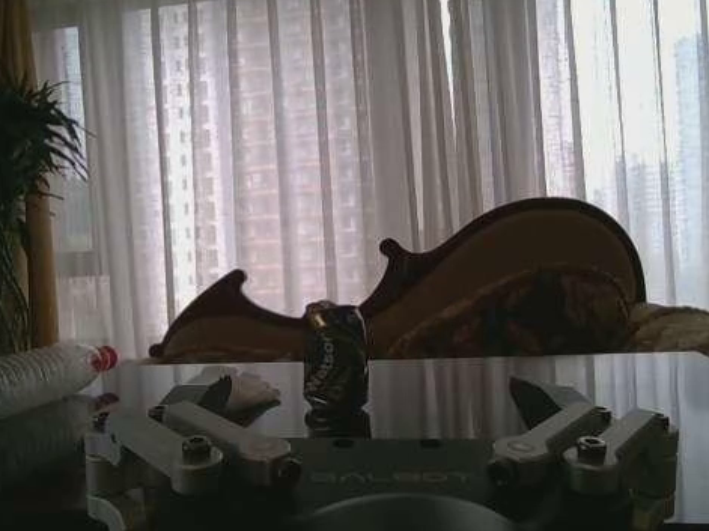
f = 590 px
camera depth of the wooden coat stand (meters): No wooden coat stand visible
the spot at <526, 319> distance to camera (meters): 1.67
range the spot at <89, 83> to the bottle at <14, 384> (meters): 2.59
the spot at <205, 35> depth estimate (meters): 2.68
